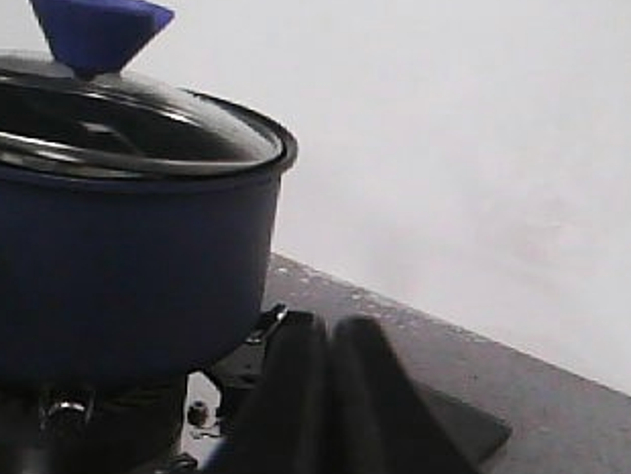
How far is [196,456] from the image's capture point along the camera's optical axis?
431mm

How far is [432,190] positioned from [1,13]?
0.398 m

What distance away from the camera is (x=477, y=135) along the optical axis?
1.938ft

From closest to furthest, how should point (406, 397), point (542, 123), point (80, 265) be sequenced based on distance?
point (406, 397) → point (80, 265) → point (542, 123)

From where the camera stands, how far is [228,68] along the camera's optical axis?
0.681 meters

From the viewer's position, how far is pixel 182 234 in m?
0.357

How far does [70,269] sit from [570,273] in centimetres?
32.7

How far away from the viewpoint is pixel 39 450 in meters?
0.389

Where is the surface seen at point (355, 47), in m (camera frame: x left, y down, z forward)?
(-0.025, -0.119, 0.624)

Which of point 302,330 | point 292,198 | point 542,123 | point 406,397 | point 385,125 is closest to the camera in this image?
point 406,397

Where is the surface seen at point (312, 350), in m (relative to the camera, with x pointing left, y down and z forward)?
(0.000, 0.012, 0.108)

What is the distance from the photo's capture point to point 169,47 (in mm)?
707

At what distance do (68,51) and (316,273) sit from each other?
1.006 ft

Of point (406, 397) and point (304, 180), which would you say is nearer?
point (406, 397)

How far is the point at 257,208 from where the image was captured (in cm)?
38.8

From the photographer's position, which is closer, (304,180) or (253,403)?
(253,403)

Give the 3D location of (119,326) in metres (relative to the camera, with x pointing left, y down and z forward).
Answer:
(0.069, 0.031, 0.357)

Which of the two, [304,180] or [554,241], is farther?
[304,180]

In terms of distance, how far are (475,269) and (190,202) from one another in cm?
29.6

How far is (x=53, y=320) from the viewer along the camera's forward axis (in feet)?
1.151

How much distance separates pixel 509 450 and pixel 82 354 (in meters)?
0.235

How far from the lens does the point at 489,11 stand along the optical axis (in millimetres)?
570
